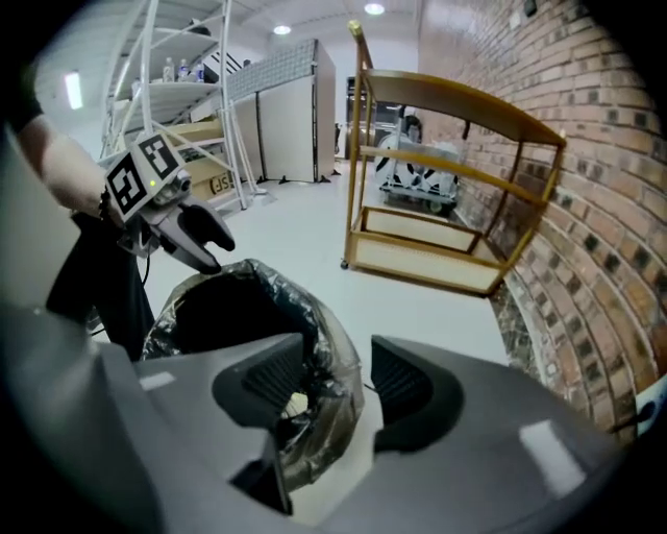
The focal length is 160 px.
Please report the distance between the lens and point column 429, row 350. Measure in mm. 65 millimetres
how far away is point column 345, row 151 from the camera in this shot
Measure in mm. 4367 millimetres
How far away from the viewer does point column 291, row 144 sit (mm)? 1646 millimetres
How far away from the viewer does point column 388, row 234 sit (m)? 0.793 metres
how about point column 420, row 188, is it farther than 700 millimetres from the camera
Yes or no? yes
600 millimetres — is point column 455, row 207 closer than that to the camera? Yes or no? no
